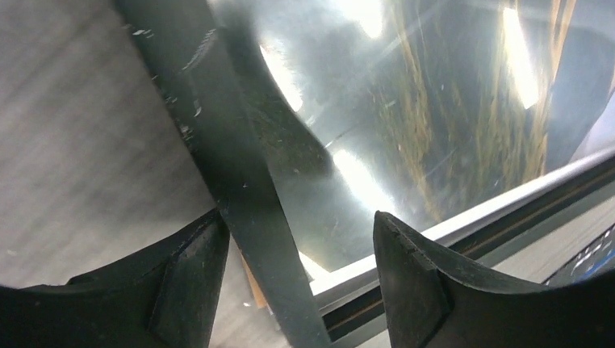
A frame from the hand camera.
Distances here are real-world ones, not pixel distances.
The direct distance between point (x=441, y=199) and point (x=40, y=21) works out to 7.6 inches.
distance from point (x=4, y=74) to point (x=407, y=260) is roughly 4.8 inches
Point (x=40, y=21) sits 3.6 inches from the camera.
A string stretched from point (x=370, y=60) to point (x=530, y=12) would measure 3.4 inches.
